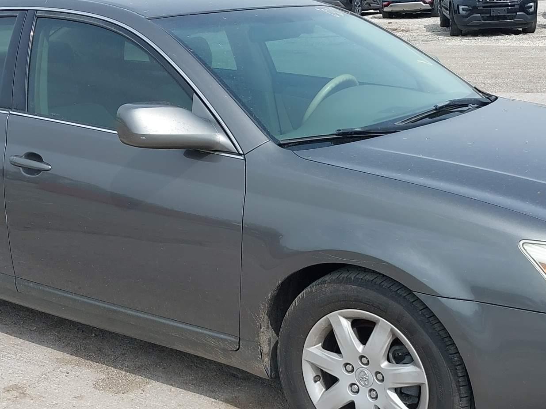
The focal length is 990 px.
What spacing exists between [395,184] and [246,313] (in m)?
0.80

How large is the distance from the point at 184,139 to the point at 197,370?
1.33m

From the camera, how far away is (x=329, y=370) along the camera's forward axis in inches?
142

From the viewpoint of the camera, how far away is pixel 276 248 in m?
3.66

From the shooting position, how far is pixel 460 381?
10.8ft

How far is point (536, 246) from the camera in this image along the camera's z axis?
3162mm

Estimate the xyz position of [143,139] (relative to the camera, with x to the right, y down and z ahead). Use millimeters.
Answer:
(-487, -246, 3762)

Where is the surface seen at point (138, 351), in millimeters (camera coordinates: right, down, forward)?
(-657, 722, 4867)

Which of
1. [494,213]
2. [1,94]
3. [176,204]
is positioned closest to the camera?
[494,213]

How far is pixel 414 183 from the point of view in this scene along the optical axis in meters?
3.45

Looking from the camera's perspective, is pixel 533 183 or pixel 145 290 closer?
pixel 533 183

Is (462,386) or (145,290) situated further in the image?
(145,290)

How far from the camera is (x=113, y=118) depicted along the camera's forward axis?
4234mm

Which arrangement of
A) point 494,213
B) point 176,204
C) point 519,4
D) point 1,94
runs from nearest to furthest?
1. point 494,213
2. point 176,204
3. point 1,94
4. point 519,4

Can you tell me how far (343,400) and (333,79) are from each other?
1.50m

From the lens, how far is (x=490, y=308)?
3182 millimetres

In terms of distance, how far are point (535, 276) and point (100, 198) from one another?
188 centimetres

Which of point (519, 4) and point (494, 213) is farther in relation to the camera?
point (519, 4)

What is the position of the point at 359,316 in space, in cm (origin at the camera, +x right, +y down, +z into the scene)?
(30, 39, 348)

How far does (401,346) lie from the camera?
3.45 metres

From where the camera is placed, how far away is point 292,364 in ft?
12.2

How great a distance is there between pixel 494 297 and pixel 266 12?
2.04 metres

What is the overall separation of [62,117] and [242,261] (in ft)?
3.91
